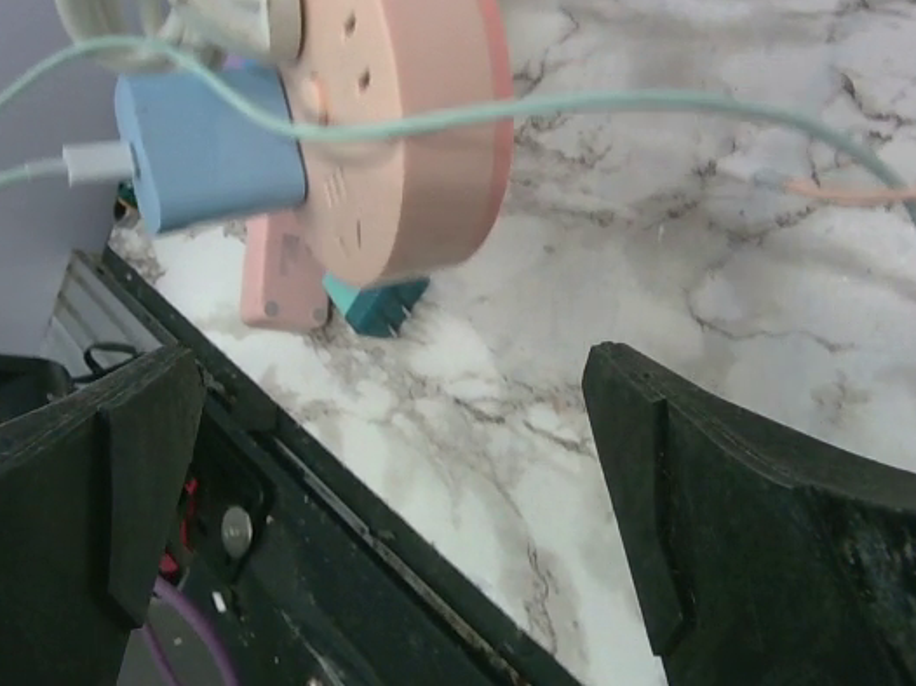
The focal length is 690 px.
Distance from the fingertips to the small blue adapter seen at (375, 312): 196 mm.
